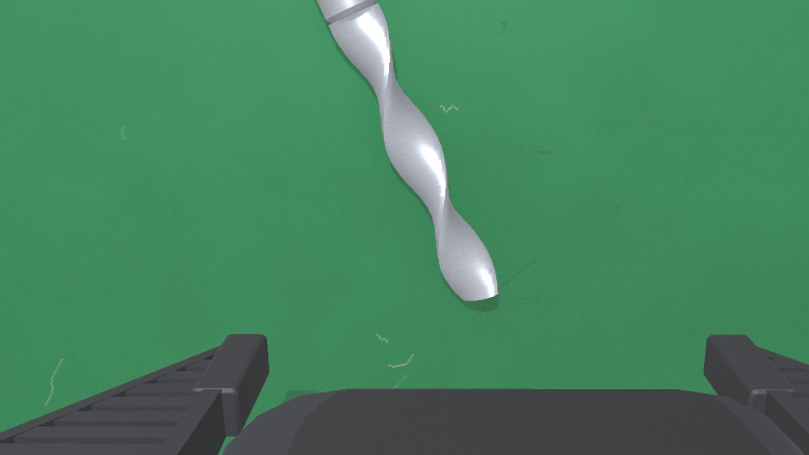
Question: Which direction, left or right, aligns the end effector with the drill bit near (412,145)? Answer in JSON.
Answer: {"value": "left"}

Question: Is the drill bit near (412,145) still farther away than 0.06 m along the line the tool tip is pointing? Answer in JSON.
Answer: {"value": false}

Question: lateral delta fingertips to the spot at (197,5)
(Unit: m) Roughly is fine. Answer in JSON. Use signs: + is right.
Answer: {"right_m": -0.06}

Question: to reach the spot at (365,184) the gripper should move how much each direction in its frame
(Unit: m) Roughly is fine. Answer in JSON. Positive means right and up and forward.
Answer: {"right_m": -0.02, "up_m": 0.02, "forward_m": 0.05}

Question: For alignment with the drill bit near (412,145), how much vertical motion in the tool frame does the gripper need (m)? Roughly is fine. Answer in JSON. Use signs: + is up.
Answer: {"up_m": 0.03}

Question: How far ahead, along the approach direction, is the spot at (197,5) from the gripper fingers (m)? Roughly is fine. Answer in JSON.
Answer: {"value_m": 0.05}

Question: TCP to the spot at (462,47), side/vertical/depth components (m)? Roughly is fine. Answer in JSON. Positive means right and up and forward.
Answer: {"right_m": 0.00, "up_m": 0.05, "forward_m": 0.05}

